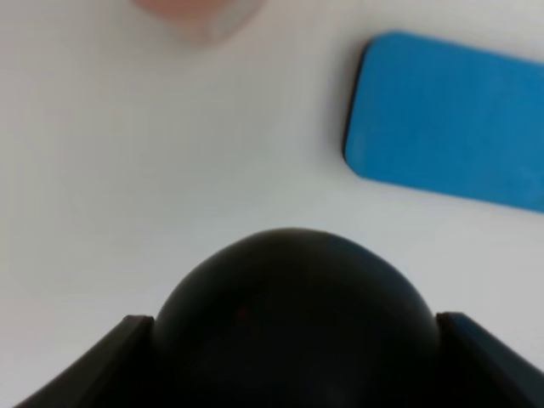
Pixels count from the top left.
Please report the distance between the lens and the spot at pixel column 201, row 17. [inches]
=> 6.9 in
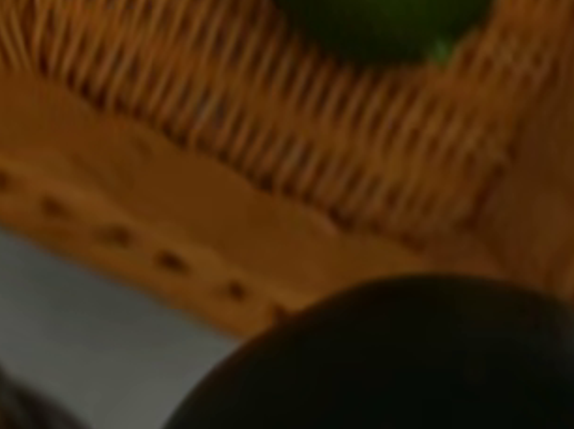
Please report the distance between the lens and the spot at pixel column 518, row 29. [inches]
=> 10.8 in
